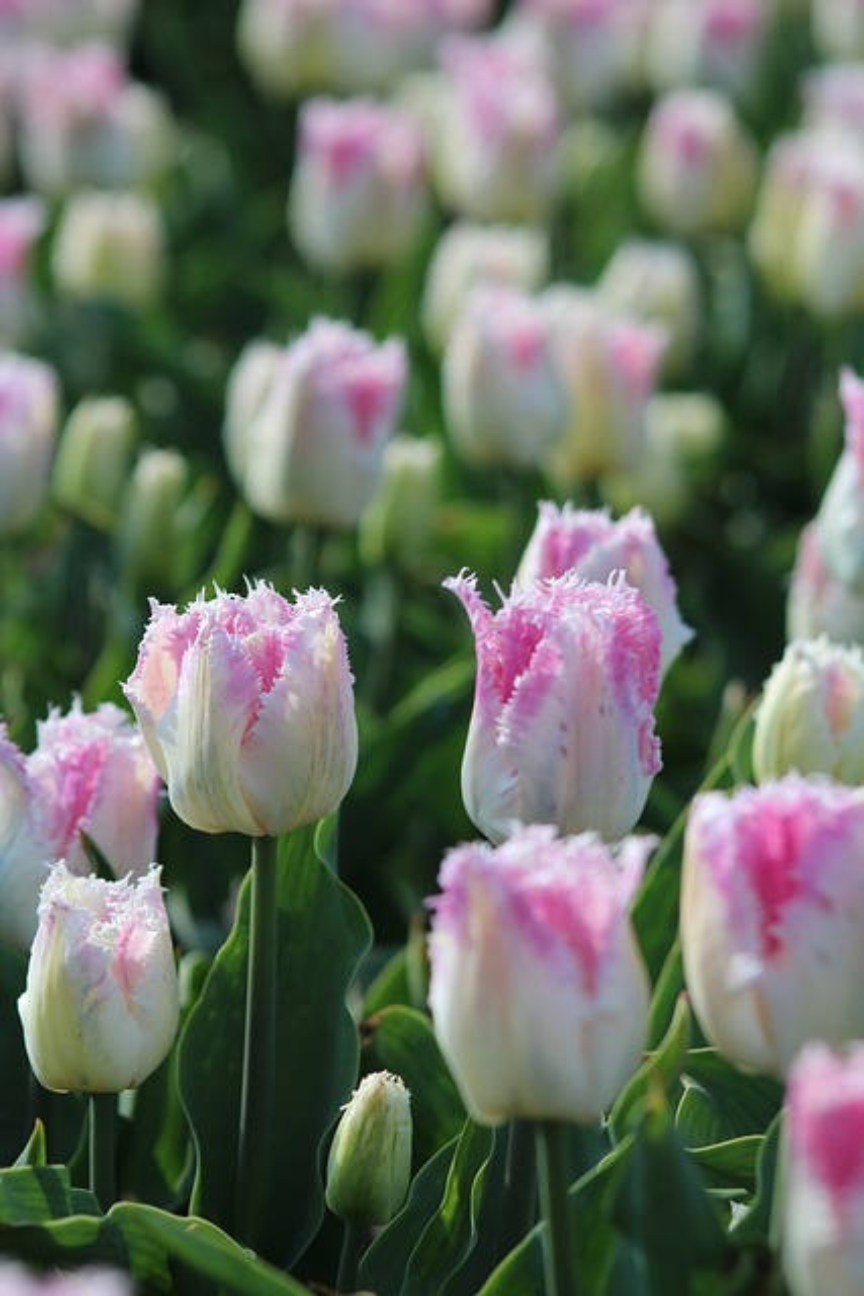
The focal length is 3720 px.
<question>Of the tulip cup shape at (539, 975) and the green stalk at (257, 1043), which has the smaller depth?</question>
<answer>the tulip cup shape</answer>
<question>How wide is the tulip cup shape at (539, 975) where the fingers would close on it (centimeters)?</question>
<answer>approximately 4.5 centimeters</answer>
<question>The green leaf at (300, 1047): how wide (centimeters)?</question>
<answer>approximately 4.6 centimeters</answer>
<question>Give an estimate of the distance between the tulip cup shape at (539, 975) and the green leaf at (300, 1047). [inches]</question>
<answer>approximately 8.5 inches</answer>
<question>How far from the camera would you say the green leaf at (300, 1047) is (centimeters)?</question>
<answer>approximately 98.0 centimeters</answer>
